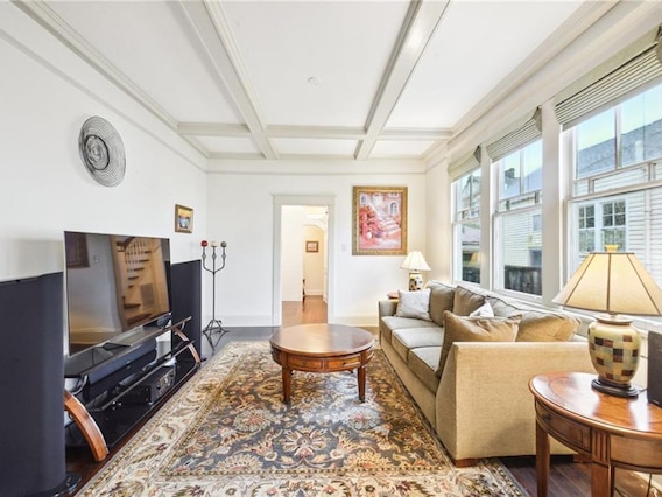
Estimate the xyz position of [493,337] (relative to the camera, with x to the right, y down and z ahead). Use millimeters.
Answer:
(1010, 555, 1860)

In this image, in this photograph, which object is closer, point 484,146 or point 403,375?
point 403,375

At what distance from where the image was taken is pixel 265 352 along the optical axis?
3707mm

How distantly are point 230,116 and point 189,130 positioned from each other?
0.67 m

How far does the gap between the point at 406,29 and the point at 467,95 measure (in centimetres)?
131

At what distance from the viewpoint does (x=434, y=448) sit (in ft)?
6.32

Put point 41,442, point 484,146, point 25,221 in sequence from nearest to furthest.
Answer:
1. point 41,442
2. point 25,221
3. point 484,146

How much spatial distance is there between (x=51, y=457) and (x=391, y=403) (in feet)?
7.16

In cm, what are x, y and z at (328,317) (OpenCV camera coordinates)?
(-5, 123, 527)

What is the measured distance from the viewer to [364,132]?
3.94 meters

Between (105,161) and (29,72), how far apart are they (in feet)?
2.63

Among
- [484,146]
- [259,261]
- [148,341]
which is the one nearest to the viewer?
[148,341]

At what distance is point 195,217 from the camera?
4.72 meters

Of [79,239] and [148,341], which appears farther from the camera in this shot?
[148,341]

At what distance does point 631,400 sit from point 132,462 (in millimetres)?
2637

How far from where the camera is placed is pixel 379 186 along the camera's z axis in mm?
5262

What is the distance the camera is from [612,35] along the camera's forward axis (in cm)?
193

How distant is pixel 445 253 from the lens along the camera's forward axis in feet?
14.9

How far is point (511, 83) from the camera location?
9.09ft

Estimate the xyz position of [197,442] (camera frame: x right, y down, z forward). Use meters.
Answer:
(-0.89, 1.30, 1.99)

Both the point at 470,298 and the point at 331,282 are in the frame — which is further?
the point at 331,282

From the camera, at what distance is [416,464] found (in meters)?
1.78

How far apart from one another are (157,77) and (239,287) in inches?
129
